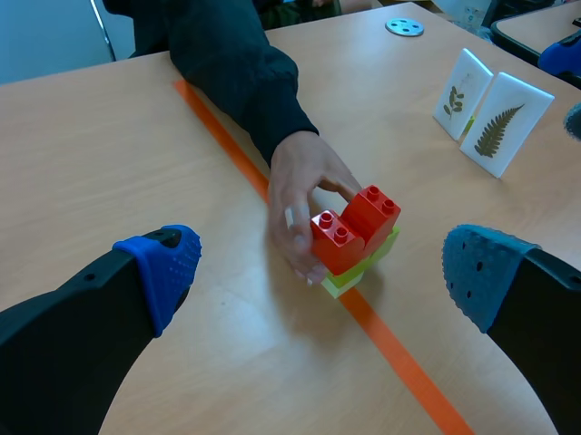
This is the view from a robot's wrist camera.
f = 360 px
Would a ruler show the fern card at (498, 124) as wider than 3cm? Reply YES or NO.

YES

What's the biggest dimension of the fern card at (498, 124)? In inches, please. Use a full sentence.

In the real world, the longest dimension of the fern card at (498, 124) is about 4.1in.

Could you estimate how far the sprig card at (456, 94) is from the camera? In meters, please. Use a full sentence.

The sprig card at (456, 94) lies at roughly 0.472m from the camera.

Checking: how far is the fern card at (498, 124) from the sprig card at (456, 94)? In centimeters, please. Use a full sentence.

The distance from the fern card at (498, 124) to the sprig card at (456, 94) is 8.3cm.

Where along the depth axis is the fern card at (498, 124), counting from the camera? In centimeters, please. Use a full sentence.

The fern card at (498, 124) sits 41.6cm from the camera.

